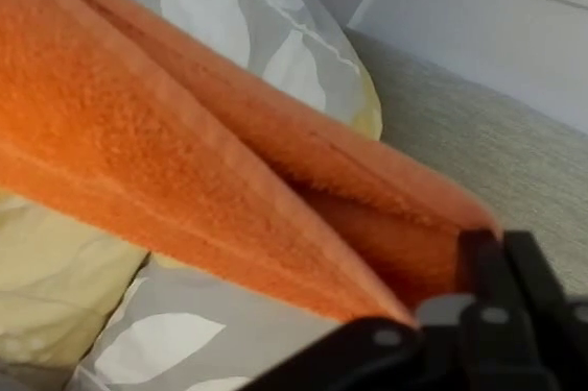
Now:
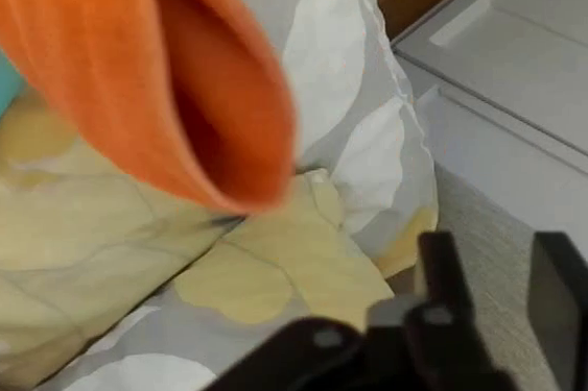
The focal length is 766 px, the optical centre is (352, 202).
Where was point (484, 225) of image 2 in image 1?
[438, 97]
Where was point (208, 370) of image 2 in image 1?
[204, 320]
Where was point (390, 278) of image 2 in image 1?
hidden
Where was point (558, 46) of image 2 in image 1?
out of view
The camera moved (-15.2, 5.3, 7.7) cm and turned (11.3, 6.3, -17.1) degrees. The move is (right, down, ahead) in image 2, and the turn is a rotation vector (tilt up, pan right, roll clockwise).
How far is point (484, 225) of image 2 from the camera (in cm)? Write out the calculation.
Match in image 1: (438, 97)
Lens distortion: small
With the camera's turn undone = (438, 97) rotated by (-11.3, -6.3, 17.1) degrees = (359, 264)
Shift in x = 359 − 484 = -125 px
Pixels from centre = 359 − 352 = 7 px
Depth = (focal length × move right − pixels from centre × move ahead) / shift = (766 × (-15.2) − 7 × 7.7) / (-125) = (-11643.2 − 53.9) / (-125) = -11697.1 / (-125) = 93.6 cm
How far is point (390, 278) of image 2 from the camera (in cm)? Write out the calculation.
Match in image 1: hidden, so can't triangulate
Depth by eye ≈ 77.3 cm
